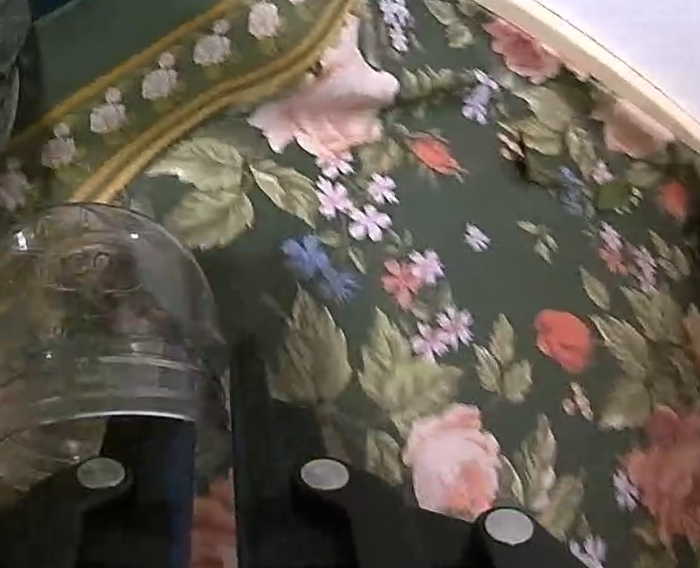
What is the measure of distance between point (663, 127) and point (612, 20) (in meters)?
0.050

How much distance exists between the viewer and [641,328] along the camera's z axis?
20.0 centimetres

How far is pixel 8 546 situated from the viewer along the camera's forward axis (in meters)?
0.058

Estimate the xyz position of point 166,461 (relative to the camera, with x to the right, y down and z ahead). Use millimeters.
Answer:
(-26, 27, 83)

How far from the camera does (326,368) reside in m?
0.147

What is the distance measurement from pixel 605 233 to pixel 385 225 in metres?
0.098

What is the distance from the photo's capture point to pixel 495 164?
0.210 meters

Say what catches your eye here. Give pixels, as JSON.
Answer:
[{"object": "clear cup", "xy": [89, 331]}]

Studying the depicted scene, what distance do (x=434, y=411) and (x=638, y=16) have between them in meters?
0.185

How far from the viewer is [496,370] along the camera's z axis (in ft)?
0.548

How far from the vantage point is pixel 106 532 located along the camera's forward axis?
67 mm

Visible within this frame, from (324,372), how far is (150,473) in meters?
0.070

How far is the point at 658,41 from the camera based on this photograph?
0.218 metres

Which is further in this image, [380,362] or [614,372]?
[614,372]

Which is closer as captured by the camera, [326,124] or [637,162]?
[326,124]

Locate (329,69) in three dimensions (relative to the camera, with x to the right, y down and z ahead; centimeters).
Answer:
(-0.5, -6.6, 17.6)

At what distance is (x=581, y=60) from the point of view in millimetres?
226

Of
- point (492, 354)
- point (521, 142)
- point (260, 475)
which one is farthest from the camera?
point (521, 142)
